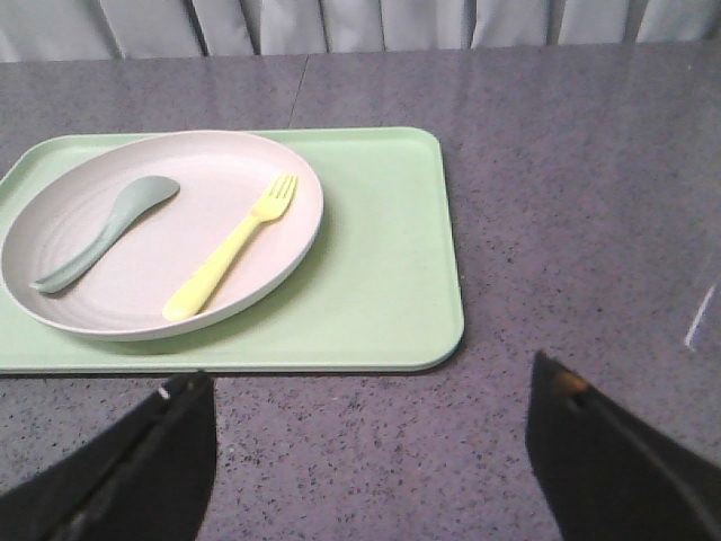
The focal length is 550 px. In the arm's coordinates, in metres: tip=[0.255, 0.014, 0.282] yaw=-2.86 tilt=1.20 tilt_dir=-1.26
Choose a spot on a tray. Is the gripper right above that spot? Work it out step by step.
Tray: pixel (372, 299)
Going straight down, the gripper lands: below the picture
Gap right in the picture ≈ -0.009 m
Gap up in the picture ≈ 0.191 m
Picture right, in the arm's axes = (cos(yaw), sin(yaw)) = (cos(-2.86), sin(-2.86)) = (-0.961, -0.278)
Picture up, in the arm's axes = (-sin(yaw), cos(yaw)) = (0.278, -0.961)
Move = gap right × picture right + gap up × picture up = -0.009 × (-0.961, -0.278) + 0.191 × (0.278, -0.961) = (0.062, -0.181) m
Target = tip + move = (0.255, 0.014) + (0.062, -0.181) = (0.317, -0.167) m
Distance to move = √(0.062² + (-0.181)²) = 0.191 m
Lined up (within 0.02 m)? 0.191 ≥ 0.02, so no
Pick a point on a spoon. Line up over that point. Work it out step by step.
Spoon: pixel (143, 192)
Going straight down, the gripper lands: below the picture
Gap right in the picture ≈ -0.189 m
Gap up in the picture ≈ 0.303 m
Picture right, in the arm's axes = (cos(yaw), sin(yaw)) = (cos(-2.86), sin(-2.86)) = (-0.961, -0.278)
Picture up, in the arm's axes = (-sin(yaw), cos(yaw)) = (0.278, -0.961)
Move = gap right × picture right + gap up × picture up = -0.189 × (-0.961, -0.278) + 0.303 × (0.278, -0.961) = (0.266, -0.239) m
Target = tip + move = (0.255, 0.014) + (0.266, -0.239) = (0.521, -0.225) m
Distance to move = √(0.266² + (-0.239)²) = 0.358 m
Lined up before the move (within 0.02 m)? 0.358 ≥ 0.02, so no
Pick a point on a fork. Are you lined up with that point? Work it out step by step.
Fork: pixel (194, 293)
Going straight down, the gripper lands: below the picture
Gap right in the picture ≈ -0.130 m
Gap up in the picture ≈ 0.200 m
Picture right, in the arm's axes = (cos(yaw), sin(yaw)) = (cos(-2.86), sin(-2.86)) = (-0.961, -0.278)
Picture up, in the arm's axes = (-sin(yaw), cos(yaw)) = (0.278, -0.961)
Move = gap right × picture right + gap up × picture up = -0.130 × (-0.961, -0.278) + 0.200 × (0.278, -0.961) = (0.181, -0.156) m
Target = tip + move = (0.255, 0.014) + (0.181, -0.156) = (0.436, -0.142) m
Distance to move = √(0.181² + (-0.156)²) = 0.239 m
Lined up (within 0.02 m)? 0.239 ≥ 0.02, so no
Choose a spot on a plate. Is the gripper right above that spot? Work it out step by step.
Plate: pixel (223, 169)
Going straight down, the gripper lands: below the picture
Gap right in the picture ≈ -0.135 m
Gap up in the picture ≈ 0.344 m
Picture right, in the arm's axes = (cos(yaw), sin(yaw)) = (cos(-2.86), sin(-2.86)) = (-0.961, -0.278)
Picture up, in the arm's axes = (-sin(yaw), cos(yaw)) = (0.278, -0.961)
Move = gap right × picture right + gap up × picture up = -0.135 × (-0.961, -0.278) + 0.344 × (0.278, -0.961) = (0.225, -0.293) m
Target = tip + move = (0.255, 0.014) + (0.225, -0.293) = (0.480, -0.279) m
Distance to move = √(0.225² + (-0.293)²) = 0.369 m
Lined up (within 0.02 m)? 0.369 ≥ 0.02, so no
